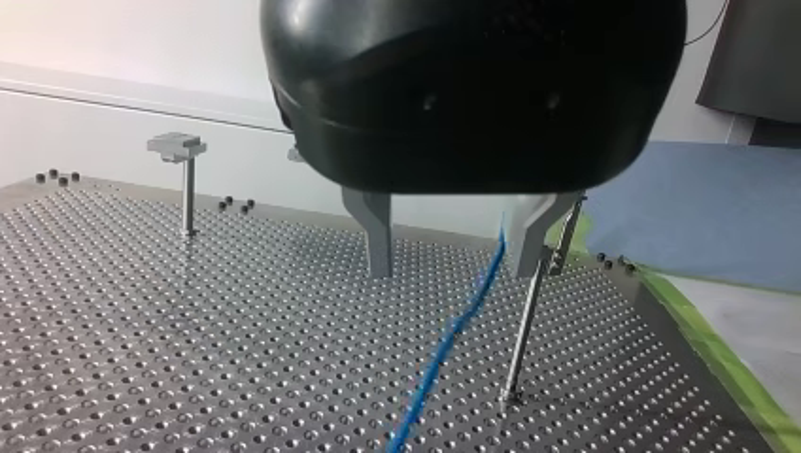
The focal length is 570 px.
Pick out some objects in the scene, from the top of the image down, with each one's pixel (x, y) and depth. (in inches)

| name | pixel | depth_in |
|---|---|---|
| blue sheet | [732, 214] | 40.5 |
| metal post | [189, 231] | 25.9 |
| metal post | [509, 391] | 17.2 |

